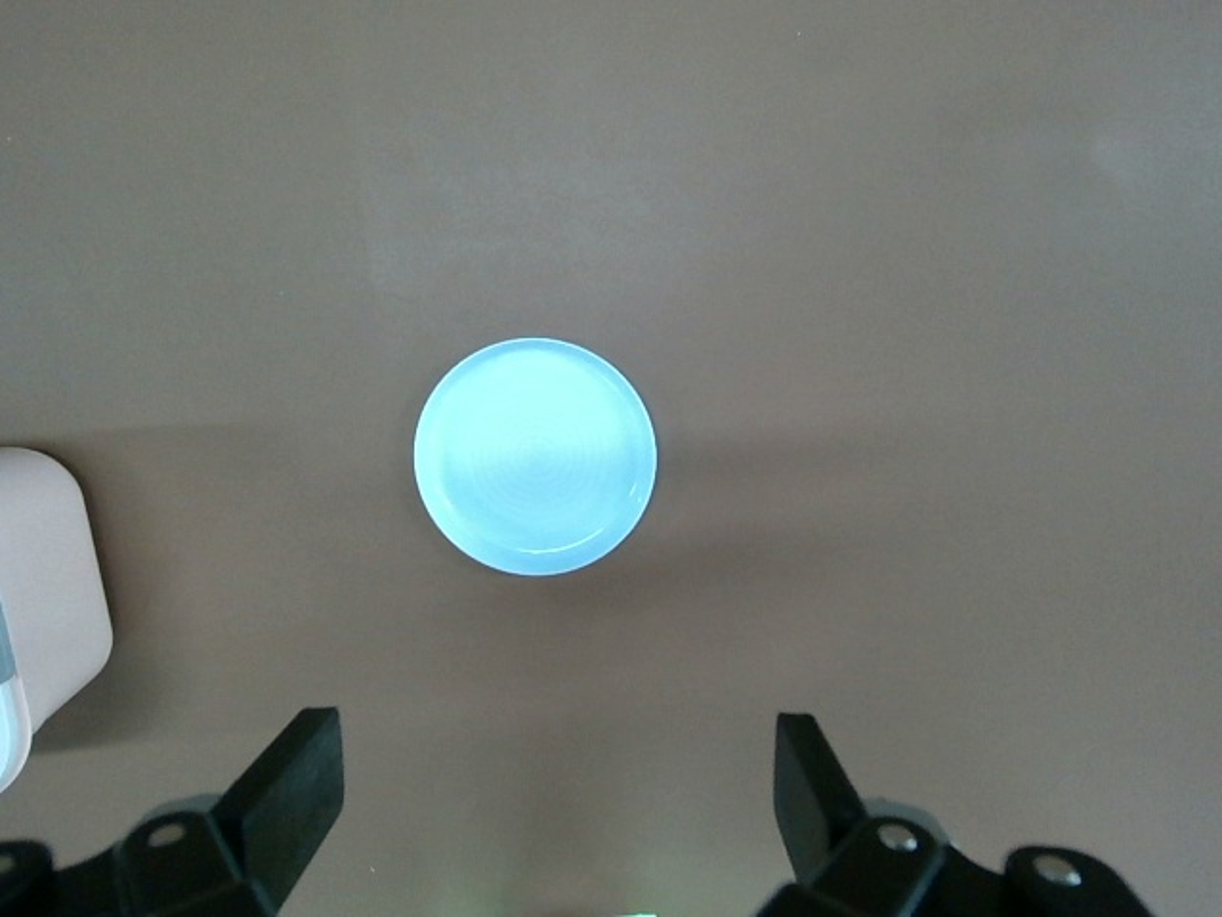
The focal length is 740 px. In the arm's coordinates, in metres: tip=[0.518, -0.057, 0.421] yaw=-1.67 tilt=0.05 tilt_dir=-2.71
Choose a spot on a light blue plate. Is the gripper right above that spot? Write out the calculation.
Light blue plate: pixel (537, 447)
Spot straight below the gripper: (583, 453)
Offset right in the image: about -0.036 m
Offset up in the image: about 0.004 m
Image right, in the arm's axes = (cos(yaw), sin(yaw)) = (cos(-1.67), sin(-1.67)) = (-0.099, -0.995)
Image up, in the arm's axes = (-sin(yaw), cos(yaw)) = (0.995, -0.099)
Move = offset right * image right + offset up * image up = -0.036 * (-0.099, -0.995) + 0.004 * (0.995, -0.099) = (0.008, 0.035) m
Target = tip + move = (0.518, -0.057) + (0.008, 0.035) = (0.526, -0.022) m
Length of the move = sqrt(0.008^2 + 0.035^2) = 0.036 m
Lined up (within 0.02 m)? 0.036 >= 0.02, so no
